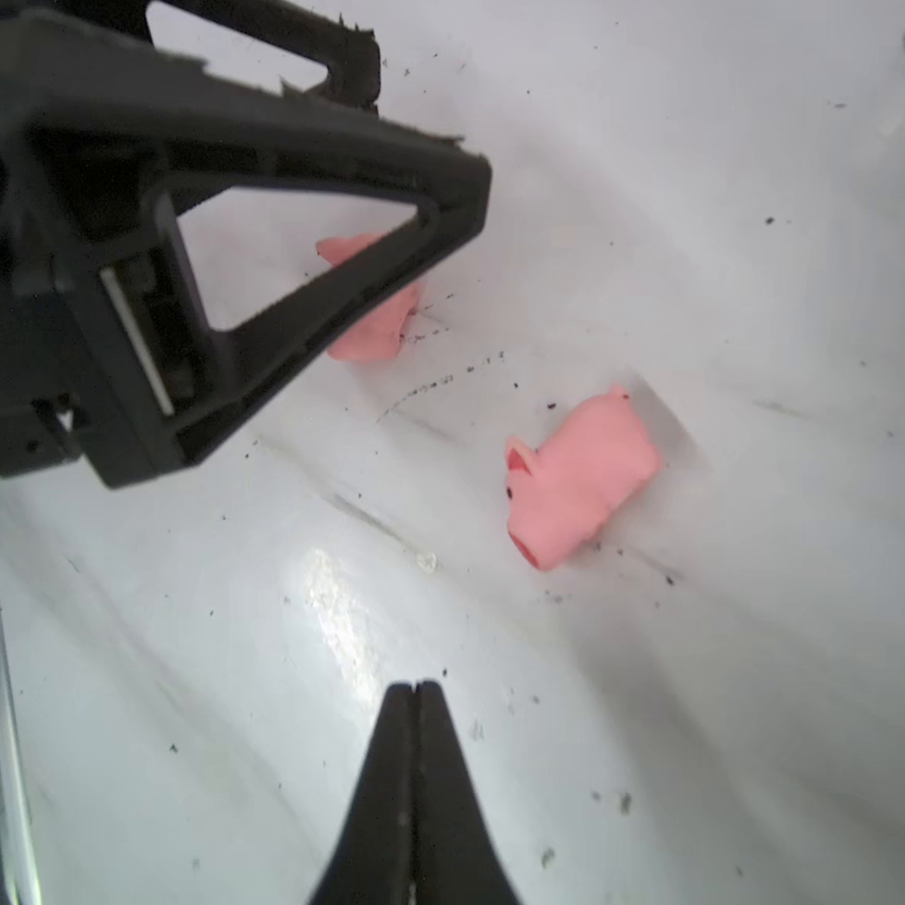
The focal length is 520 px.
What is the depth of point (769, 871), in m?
0.121
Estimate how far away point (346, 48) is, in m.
0.145
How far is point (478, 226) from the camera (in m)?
0.108
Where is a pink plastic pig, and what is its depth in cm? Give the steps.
Position in the image: (570, 482)
Opposite edges: (510, 514), (651, 442)
Apparent size = √((651 - 510)² + (514 - 442)²) = 158 px
Actual size ≈ 4.0 cm
Distance from the camera = focal length · actual size / apparent size = 520 · 4.0 / 158 = 13.2 cm
